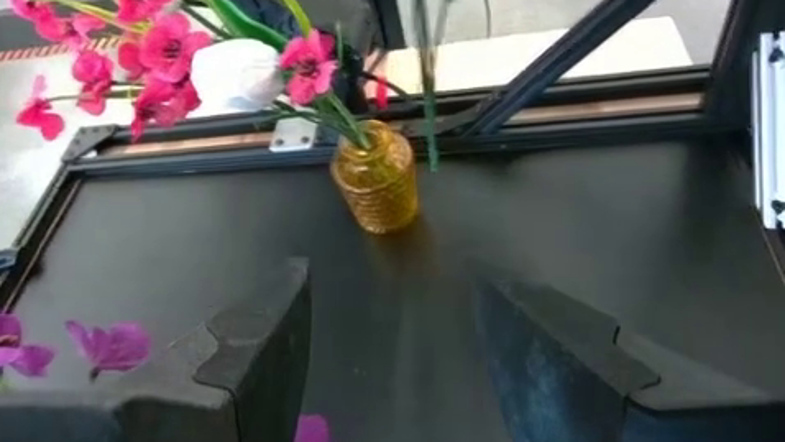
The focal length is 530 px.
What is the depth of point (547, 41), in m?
0.616
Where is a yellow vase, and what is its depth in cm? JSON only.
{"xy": [371, 171], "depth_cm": 46.2}
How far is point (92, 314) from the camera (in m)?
0.542
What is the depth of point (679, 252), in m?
0.423
